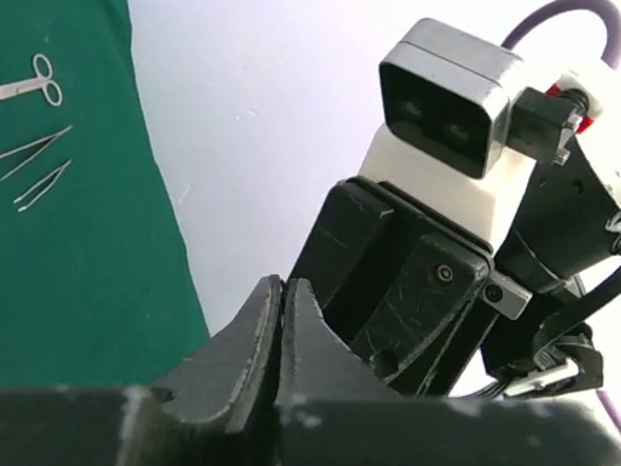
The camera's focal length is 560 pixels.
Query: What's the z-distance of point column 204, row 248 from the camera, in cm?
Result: 88.3
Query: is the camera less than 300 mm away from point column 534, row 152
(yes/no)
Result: yes
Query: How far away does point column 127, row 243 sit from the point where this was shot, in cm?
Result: 66.8
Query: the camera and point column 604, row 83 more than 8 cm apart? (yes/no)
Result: yes
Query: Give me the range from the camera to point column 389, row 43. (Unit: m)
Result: 0.754
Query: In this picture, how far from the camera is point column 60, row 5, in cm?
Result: 60.6
